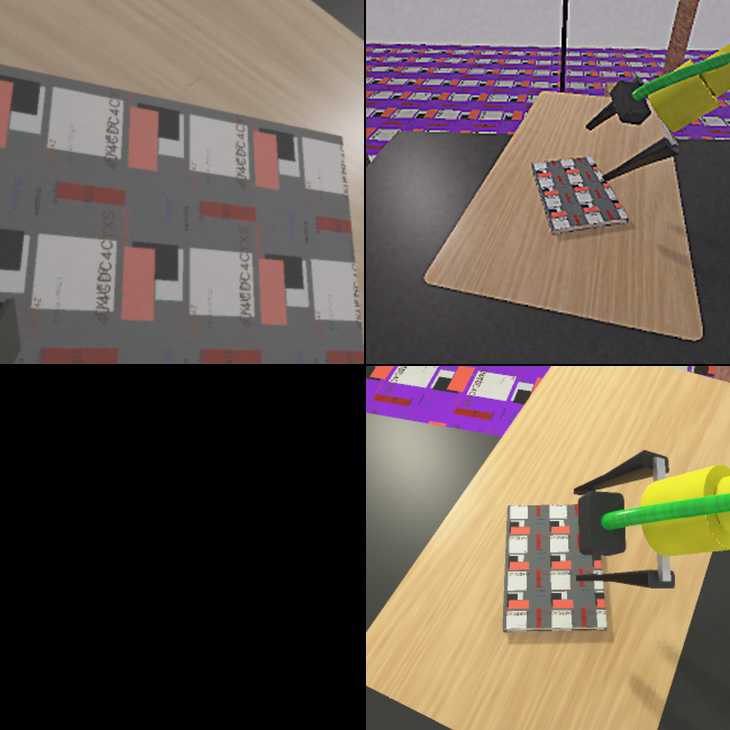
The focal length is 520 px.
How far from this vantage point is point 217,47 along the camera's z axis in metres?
0.24

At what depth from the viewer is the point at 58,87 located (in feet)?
0.62

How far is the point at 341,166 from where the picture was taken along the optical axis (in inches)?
9.14

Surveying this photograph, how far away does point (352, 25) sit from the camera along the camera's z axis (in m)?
0.28

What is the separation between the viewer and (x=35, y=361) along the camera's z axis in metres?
0.16

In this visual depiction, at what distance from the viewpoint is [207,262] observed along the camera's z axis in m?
0.19

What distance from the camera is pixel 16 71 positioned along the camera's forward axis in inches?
7.24

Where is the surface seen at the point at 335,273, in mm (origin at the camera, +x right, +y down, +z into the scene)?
(64, 38, 213)

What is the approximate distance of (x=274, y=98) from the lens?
243 millimetres

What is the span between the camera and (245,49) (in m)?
0.24
